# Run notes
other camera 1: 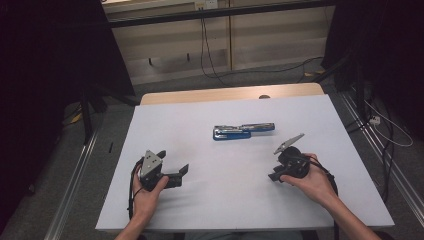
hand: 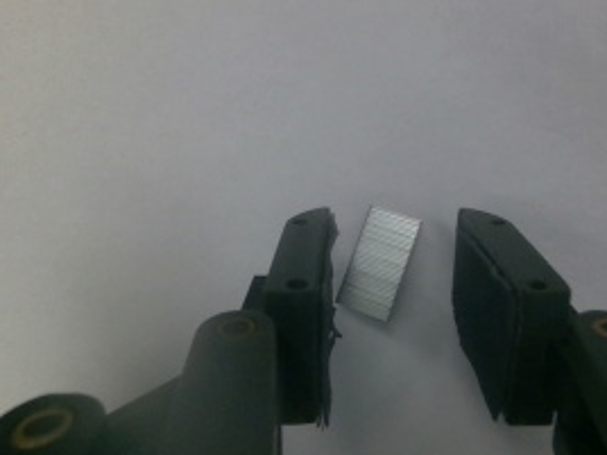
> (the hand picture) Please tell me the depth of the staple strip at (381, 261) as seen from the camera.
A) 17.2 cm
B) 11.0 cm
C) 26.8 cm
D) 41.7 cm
B) 11.0 cm
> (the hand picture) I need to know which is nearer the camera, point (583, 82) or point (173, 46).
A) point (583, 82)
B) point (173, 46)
A) point (583, 82)
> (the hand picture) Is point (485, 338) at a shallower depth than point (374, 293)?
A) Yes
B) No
A) Yes
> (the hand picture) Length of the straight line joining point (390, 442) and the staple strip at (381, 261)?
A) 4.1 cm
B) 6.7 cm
A) 4.1 cm
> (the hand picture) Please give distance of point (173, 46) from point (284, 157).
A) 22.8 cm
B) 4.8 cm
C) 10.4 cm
B) 4.8 cm
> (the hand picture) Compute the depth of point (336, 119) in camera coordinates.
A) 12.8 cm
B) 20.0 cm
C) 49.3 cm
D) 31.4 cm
A) 12.8 cm
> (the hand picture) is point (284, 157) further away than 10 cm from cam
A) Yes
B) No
A) Yes
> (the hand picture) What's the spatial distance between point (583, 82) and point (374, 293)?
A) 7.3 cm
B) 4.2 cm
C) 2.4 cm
A) 7.3 cm
